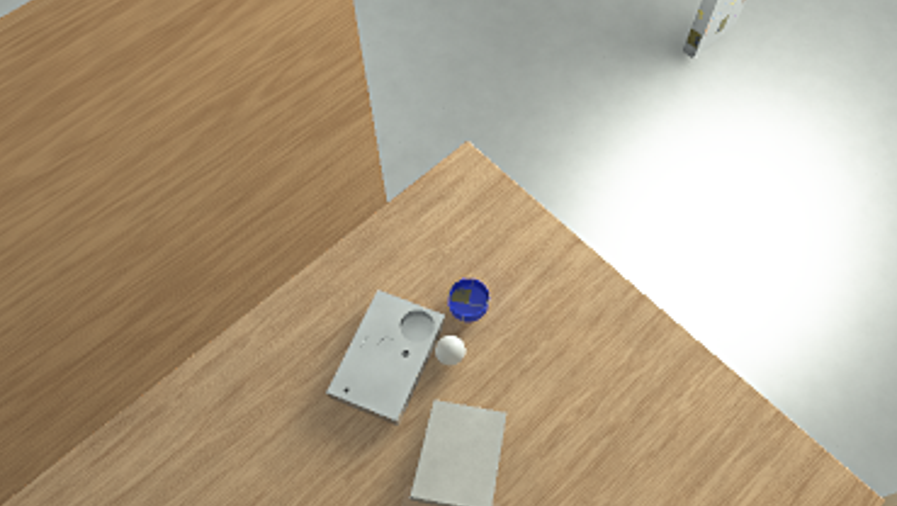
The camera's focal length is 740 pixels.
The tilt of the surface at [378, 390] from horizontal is 0°.
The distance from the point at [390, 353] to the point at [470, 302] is 0.148 metres.
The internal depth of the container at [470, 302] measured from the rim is 0.022 metres.
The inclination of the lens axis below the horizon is 62°.
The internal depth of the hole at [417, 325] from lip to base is 0.018 metres.
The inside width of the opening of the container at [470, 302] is 0.059 metres.
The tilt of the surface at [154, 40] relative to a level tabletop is 90°.
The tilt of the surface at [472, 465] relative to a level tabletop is 19°.
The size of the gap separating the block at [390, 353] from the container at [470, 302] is 0.015 metres.
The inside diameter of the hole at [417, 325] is 0.050 metres.
